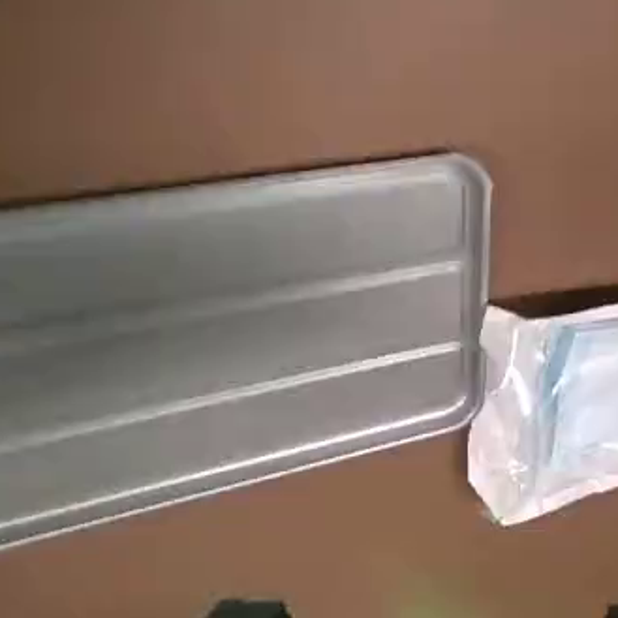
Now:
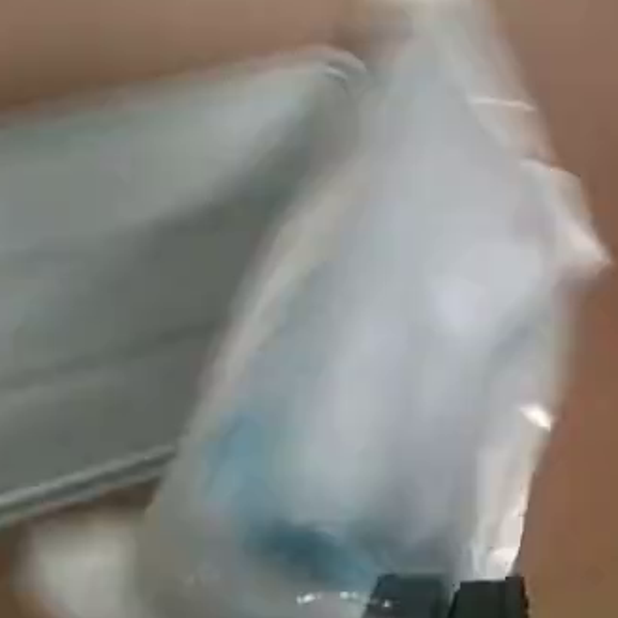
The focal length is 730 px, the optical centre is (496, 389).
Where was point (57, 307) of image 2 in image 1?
[206, 357]
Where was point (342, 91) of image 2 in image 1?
[470, 206]
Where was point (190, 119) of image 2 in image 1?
[348, 221]
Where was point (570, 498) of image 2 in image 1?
[567, 514]
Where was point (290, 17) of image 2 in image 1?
[442, 150]
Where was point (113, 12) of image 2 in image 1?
[308, 139]
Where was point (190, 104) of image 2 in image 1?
[351, 210]
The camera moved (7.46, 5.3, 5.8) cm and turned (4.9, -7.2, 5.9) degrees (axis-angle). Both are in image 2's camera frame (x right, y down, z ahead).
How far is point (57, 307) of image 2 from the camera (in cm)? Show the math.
Match in image 1: (206, 357)
Lens distortion: small
With the camera's turn undone = (206, 357) rotated by (-4.9, 7.2, -5.9) degrees = (309, 444)
Shift in x = 309 - 57 = 252 px
Pixels from centre = 309 - 496 = -187 px
Depth = (focal length * move right - pixels from centre * move ahead) / shift = (730 * 7.46 - (-187) * 5.8) / 252 = (5445.8 - (-1084.6)) / 252 = 6530.4 / 252 = 25.9 cm
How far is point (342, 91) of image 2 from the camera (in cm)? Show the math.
Match in image 1: (470, 206)
Lens distortion: small
With the camera's turn undone = (470, 206) rotated by (-4.9, 7.2, -5.9) degrees = (546, 270)
Shift in x = 546 - 342 = 204 px
Pixels from centre = 546 - 496 = 50 px
Depth = (focal length * move right - pixels from centre * move ahead) / shift = (730 * 7.46 - 50 * 5.8) / 204 = (5445.8 - 290) / 204 = 5155.8 / 204 = 25.3 cm
